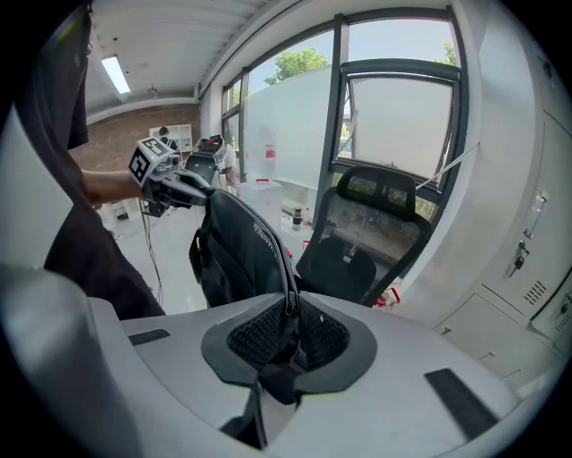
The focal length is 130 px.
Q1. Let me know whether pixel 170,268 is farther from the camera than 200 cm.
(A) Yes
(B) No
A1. B

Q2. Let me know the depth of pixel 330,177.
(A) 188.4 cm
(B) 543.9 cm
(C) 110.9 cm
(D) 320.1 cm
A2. C

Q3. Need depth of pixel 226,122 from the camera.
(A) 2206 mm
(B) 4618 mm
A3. A

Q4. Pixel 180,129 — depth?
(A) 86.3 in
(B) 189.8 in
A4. A

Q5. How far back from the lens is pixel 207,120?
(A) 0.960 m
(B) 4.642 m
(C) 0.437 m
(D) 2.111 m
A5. D

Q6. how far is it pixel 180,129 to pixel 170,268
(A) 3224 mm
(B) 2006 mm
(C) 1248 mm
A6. A

